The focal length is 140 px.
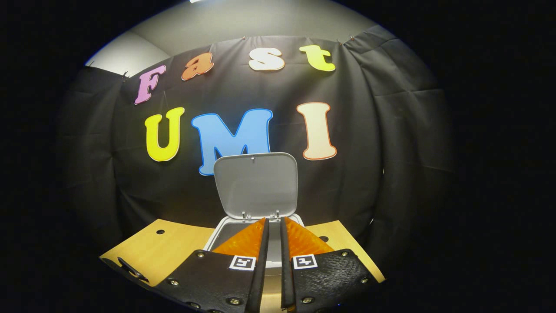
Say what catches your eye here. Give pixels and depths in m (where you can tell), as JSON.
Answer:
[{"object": "bin", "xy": [222, 227], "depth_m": 0.289}, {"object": "desk", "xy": [164, 250]}]

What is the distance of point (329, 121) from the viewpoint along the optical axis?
595 millimetres

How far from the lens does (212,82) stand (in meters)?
0.538

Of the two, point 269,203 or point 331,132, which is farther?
point 331,132

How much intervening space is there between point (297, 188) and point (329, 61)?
819 mm

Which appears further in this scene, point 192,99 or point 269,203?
point 192,99

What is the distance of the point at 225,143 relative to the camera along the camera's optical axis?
564 mm

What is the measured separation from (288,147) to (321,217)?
1.448 feet

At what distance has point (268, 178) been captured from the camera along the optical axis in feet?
1.022

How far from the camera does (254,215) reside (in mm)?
340

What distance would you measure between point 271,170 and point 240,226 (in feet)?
0.612

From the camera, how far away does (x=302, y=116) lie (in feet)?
1.913

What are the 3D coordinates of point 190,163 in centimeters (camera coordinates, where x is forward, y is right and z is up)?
(56.4, -39.5, -1.5)

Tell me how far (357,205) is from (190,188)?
88.6cm

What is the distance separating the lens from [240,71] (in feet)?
1.788

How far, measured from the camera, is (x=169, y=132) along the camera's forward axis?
21.36 inches

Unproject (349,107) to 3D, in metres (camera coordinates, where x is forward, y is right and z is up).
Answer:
(0.593, 0.379, 0.307)
